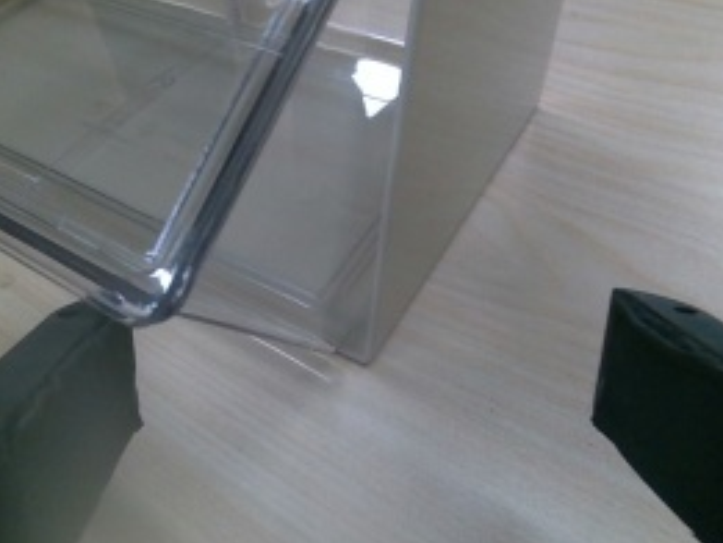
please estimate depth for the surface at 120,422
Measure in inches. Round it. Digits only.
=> 3
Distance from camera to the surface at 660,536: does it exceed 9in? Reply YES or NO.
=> NO
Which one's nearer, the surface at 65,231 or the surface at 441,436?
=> surface at 65,231
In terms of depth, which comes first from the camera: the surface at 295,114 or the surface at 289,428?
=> surface at 289,428
